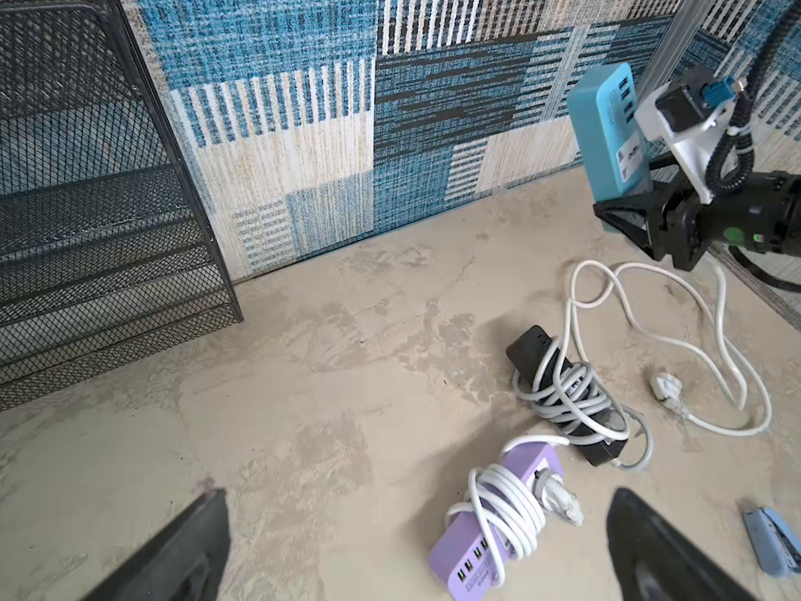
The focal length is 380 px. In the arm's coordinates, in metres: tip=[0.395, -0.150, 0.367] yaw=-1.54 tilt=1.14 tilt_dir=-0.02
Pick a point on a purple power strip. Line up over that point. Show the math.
Purple power strip: pixel (463, 564)
Spot straight below the gripper: (381, 583)
Gap right in the picture ≈ 0.068 m
Gap up in the picture ≈ 0.011 m
Picture right, in the arm's axes = (cos(yaw), sin(yaw)) = (cos(-1.54), sin(-1.54)) = (0.031, -1.000)
Picture up, in the arm's axes = (-sin(yaw), cos(yaw)) = (1.000, 0.031)
Move = gap right * picture right + gap up * picture up = 0.068 * (0.031, -1.000) + 0.011 * (1.000, 0.031) = (0.013, -0.068) m
New position = tip + move = (0.395, -0.150) + (0.013, -0.068) = (0.408, -0.218) m
Distance to move = sqrt(0.013^2 + (-0.068)^2) = 0.069 m
Lined up before moving (within 0.02 m)? 0.069 >= 0.02, so no
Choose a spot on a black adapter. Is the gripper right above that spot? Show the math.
Black adapter: pixel (531, 345)
Spot straight below the gripper: (381, 583)
Gap right in the picture ≈ 0.165 m
Gap up in the picture ≈ 0.215 m
Picture right, in the arm's axes = (cos(yaw), sin(yaw)) = (cos(-1.54), sin(-1.54)) = (0.031, -1.000)
Picture up, in the arm's axes = (-sin(yaw), cos(yaw)) = (1.000, 0.031)
Move = gap right * picture right + gap up * picture up = 0.165 * (0.031, -1.000) + 0.215 * (1.000, 0.031) = (0.220, -0.158) m
New position = tip + move = (0.395, -0.150) + (0.220, -0.158) = (0.615, -0.308) m
Distance to move = sqrt(0.220^2 + (-0.158)^2) = 0.271 m
Lined up (within 0.02 m)? 0.271 >= 0.02, so no
